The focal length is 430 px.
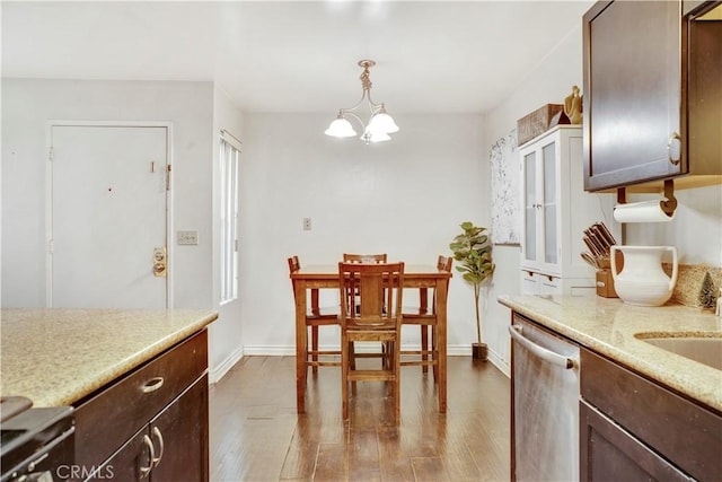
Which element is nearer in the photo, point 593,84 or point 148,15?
point 593,84

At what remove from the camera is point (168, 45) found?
2732 mm

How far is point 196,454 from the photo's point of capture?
4.44 feet

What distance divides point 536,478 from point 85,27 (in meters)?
3.15

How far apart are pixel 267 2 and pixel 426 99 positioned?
6.26 feet

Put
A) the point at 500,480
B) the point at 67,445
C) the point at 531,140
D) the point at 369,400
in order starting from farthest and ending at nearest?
the point at 369,400 > the point at 531,140 > the point at 500,480 > the point at 67,445

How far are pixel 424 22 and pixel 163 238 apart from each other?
2.48m

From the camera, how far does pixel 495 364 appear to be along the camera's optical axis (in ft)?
12.6

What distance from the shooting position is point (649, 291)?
1.56m

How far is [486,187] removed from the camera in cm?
425

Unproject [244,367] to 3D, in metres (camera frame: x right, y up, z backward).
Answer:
(-1.04, -1.13, -3.86)

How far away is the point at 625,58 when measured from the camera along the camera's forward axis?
1473 mm

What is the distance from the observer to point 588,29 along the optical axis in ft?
5.64

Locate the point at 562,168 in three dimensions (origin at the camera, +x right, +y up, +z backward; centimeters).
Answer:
(100, 36, -216)

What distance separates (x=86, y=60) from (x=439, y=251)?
3.26 metres

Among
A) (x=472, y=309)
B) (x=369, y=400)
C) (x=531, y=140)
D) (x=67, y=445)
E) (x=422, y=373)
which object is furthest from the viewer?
(x=472, y=309)

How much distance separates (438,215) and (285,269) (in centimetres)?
160

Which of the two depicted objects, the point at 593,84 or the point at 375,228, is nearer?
the point at 593,84

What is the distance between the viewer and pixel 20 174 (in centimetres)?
336

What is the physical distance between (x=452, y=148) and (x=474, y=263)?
1.17m

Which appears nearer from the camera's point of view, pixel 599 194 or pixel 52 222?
pixel 599 194

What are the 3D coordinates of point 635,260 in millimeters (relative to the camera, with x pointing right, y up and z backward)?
(1037, -72, -1634)

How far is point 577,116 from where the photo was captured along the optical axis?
7.06ft
